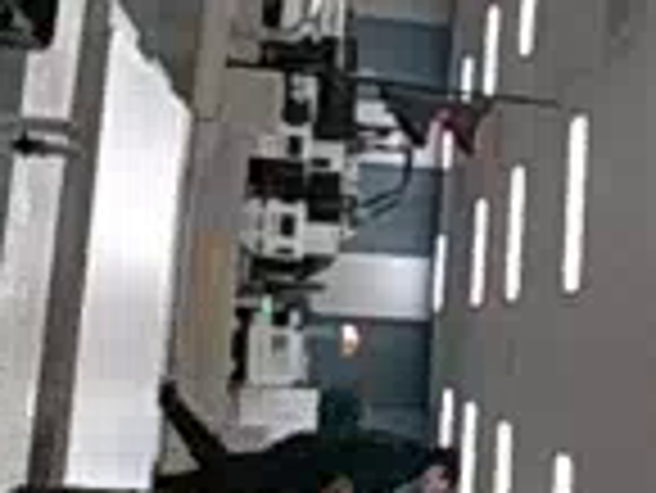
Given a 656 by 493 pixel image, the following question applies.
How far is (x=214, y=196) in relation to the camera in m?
7.610

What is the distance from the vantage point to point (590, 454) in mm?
6059

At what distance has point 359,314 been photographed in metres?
12.537

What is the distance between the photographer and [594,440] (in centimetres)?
599.9

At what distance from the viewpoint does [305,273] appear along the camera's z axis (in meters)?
10.618

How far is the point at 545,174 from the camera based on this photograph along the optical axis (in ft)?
25.827

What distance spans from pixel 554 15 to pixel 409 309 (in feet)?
17.414

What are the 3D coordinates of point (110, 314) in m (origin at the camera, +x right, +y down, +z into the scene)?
(-0.286, 0.091, 1.436)

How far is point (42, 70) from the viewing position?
3595mm

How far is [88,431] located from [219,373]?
7021mm

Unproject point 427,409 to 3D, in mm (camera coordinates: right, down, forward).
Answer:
(1281, 2044, 12470)

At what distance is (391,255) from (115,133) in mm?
11183

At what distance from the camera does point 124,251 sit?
1.482 m

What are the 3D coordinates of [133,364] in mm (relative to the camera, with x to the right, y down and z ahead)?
(-287, 179, 1615)

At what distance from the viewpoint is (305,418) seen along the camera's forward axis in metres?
11.613
